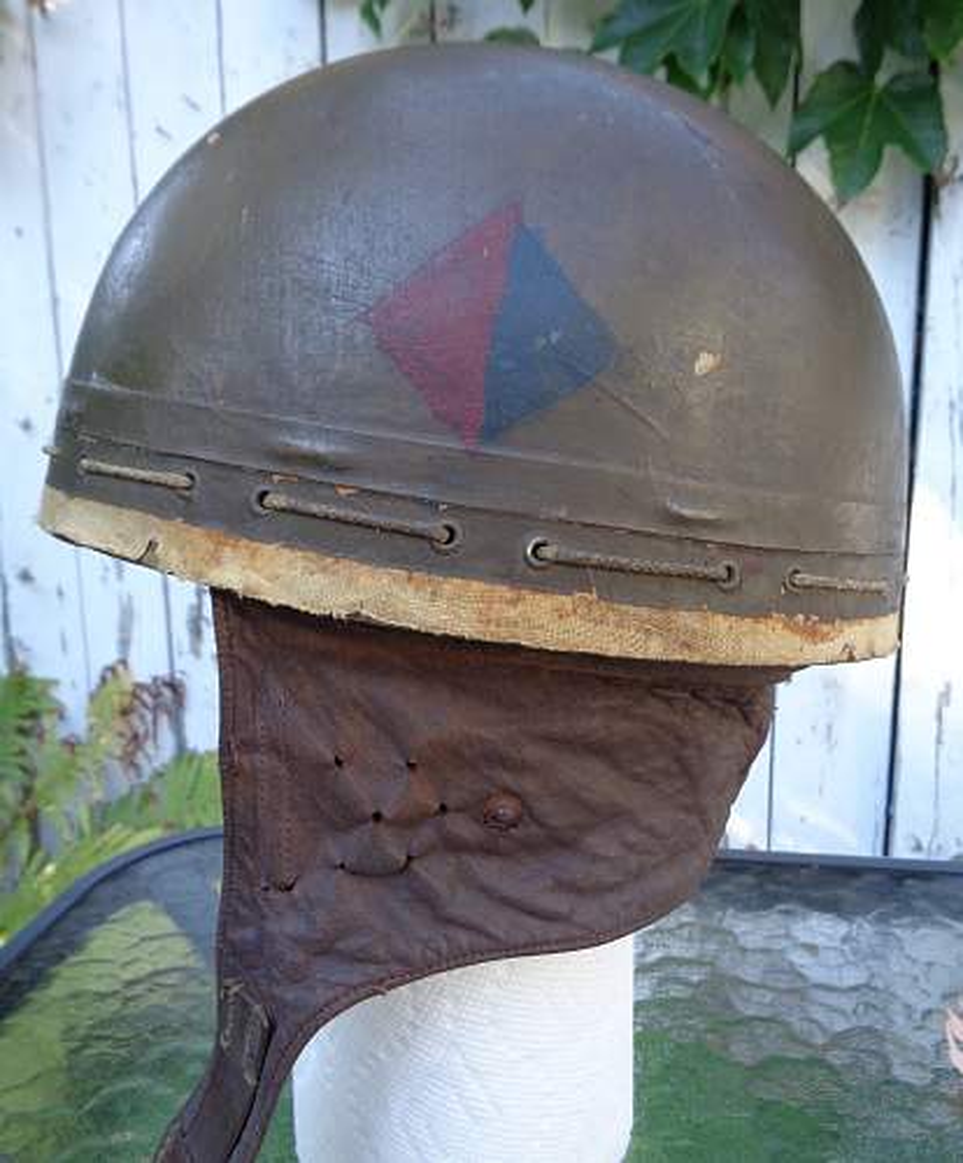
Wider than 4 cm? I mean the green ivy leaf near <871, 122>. Yes.
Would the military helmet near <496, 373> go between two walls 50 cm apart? Yes.
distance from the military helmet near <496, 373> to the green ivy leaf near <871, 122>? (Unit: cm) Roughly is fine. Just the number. 58
